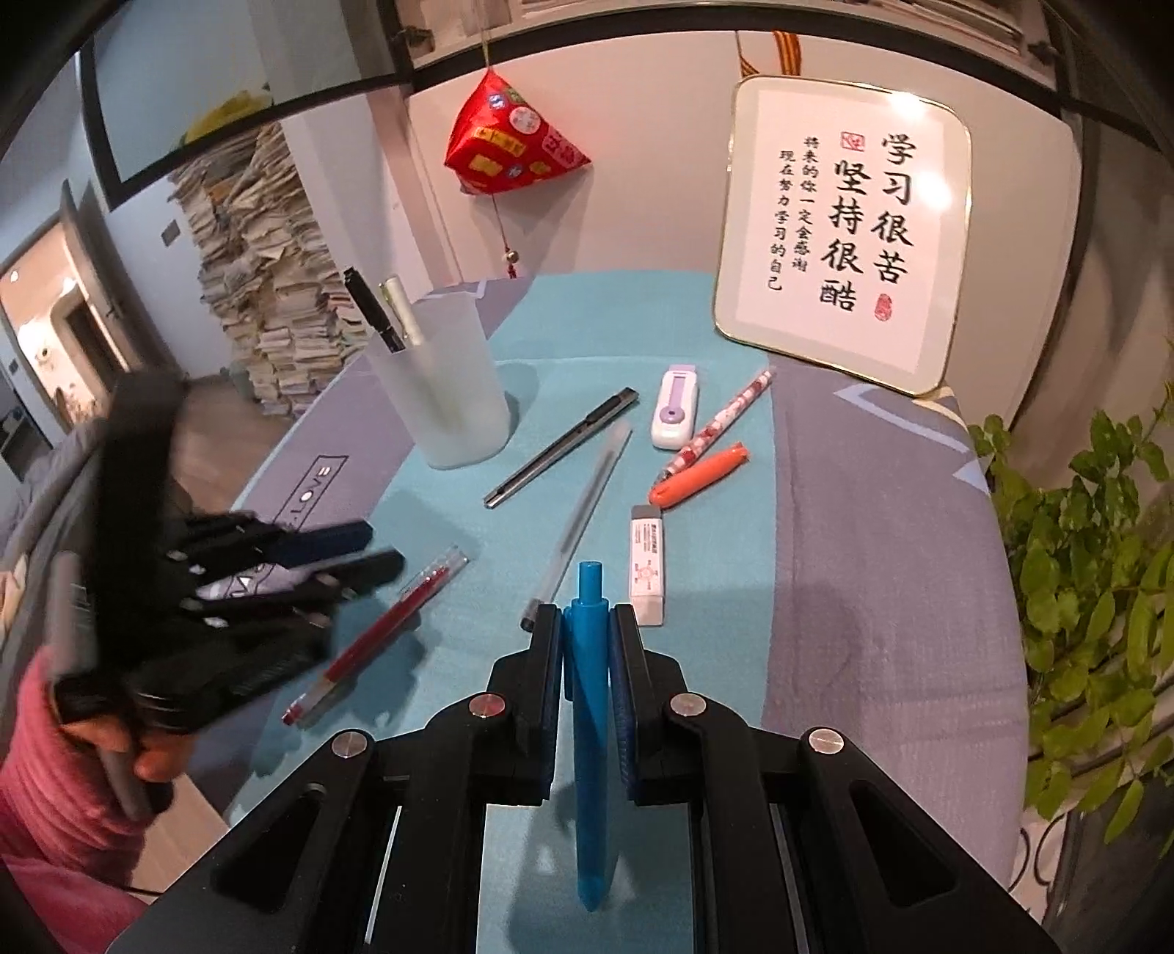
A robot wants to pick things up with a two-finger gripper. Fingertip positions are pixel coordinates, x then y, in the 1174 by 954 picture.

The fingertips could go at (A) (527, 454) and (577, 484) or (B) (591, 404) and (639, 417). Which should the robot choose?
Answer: B

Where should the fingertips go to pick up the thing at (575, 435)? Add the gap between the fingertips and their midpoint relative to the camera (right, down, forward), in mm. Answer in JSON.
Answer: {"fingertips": [[577, 402], [632, 437]], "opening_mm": 56, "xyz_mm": [13, -55, 297]}

